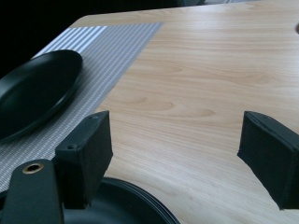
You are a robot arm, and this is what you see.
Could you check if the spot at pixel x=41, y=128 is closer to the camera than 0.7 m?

Yes.

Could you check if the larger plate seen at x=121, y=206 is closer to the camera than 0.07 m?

No.

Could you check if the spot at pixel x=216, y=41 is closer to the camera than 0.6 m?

Yes.

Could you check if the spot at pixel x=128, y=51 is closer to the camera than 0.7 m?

Yes.

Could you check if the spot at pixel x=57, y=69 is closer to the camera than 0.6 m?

Yes.

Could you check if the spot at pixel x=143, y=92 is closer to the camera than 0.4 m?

Yes.

